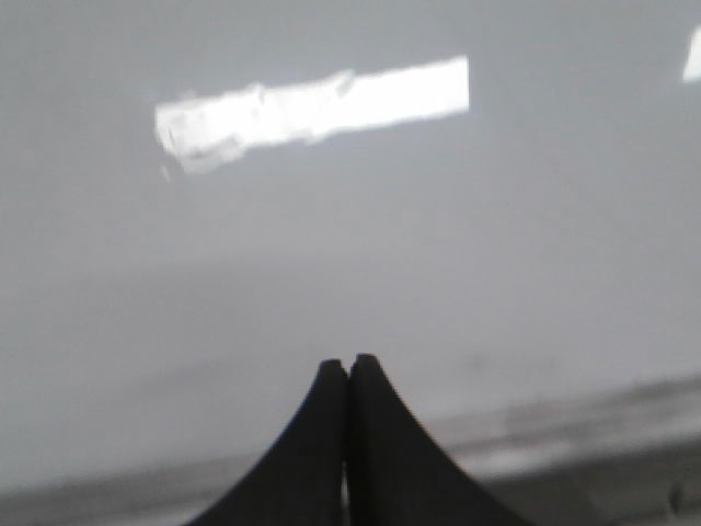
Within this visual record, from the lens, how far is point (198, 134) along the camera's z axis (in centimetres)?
19.2

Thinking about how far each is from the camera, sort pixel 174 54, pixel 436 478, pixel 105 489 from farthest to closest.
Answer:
pixel 174 54
pixel 105 489
pixel 436 478

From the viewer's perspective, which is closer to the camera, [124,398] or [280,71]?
[124,398]

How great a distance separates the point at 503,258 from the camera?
0.654 feet

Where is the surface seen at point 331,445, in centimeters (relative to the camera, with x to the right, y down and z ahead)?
(-0.3, 2.9, 8.0)

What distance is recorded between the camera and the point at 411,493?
6.7 cm

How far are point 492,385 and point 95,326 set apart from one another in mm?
138

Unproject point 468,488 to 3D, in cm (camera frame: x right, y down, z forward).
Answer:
(1.4, 3.0, 6.9)

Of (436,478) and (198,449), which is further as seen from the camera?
(198,449)

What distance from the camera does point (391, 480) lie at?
0.231 feet

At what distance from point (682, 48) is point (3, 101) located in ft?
0.84

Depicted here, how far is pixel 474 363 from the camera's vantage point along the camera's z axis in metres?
0.20

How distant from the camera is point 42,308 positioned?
17.5 centimetres

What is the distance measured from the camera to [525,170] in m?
0.21

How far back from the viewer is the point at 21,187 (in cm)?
18.2

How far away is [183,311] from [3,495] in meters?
0.08

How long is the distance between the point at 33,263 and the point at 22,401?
0.144ft

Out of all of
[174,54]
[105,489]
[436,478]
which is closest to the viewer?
[436,478]

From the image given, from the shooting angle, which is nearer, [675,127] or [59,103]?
[59,103]

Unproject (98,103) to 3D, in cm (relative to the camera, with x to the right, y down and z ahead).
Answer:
(-9.0, -5.2, 18.9)

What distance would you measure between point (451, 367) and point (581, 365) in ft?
0.16

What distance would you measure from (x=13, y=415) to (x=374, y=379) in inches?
5.21

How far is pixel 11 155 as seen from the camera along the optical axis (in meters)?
0.18
